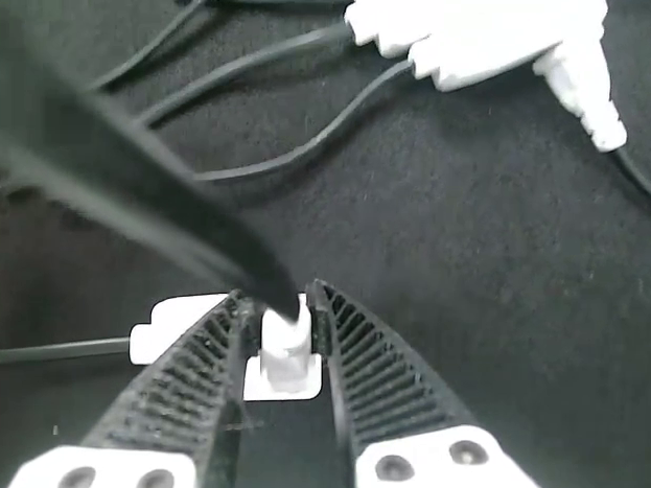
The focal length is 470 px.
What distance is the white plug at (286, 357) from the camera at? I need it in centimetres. Depth: 11.7 cm.
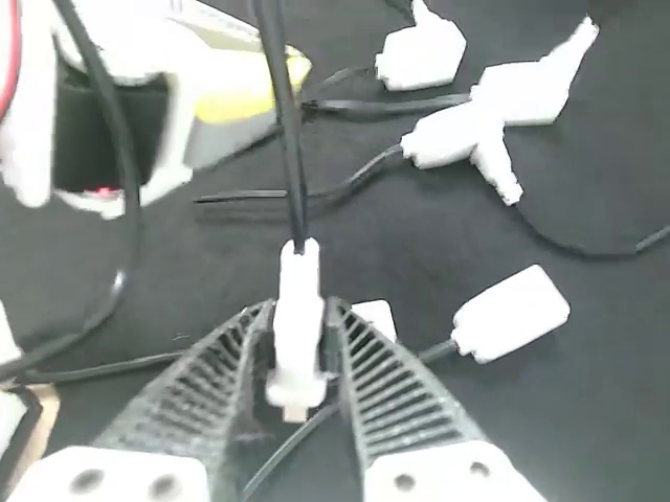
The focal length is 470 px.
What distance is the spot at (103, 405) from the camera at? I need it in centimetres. Depth: 22.7 cm.
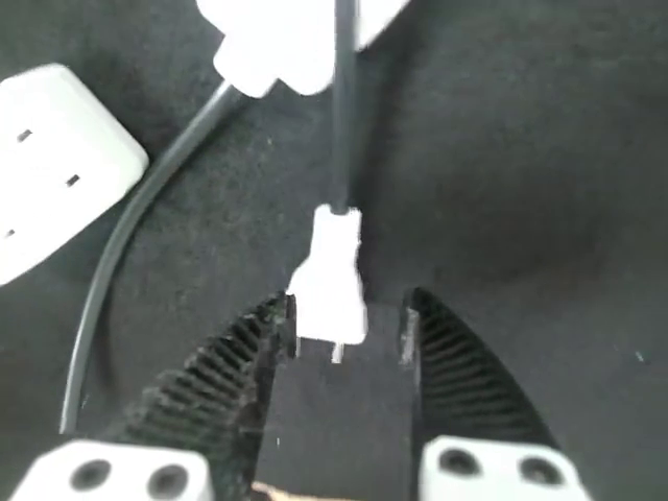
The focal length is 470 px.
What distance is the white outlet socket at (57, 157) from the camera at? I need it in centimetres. Depth: 9.8 cm.
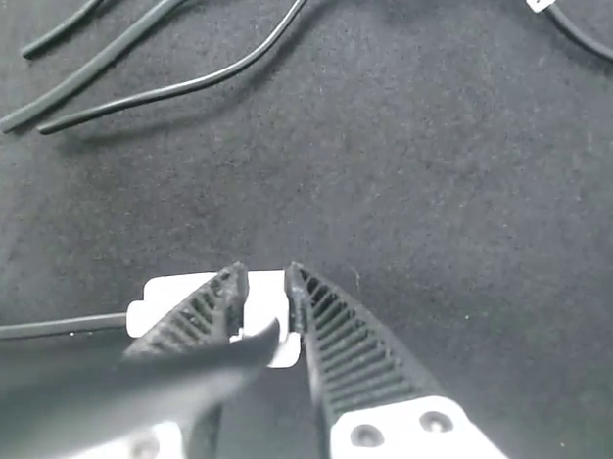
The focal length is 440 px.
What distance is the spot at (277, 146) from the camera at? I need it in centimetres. Depth: 16.1 cm.
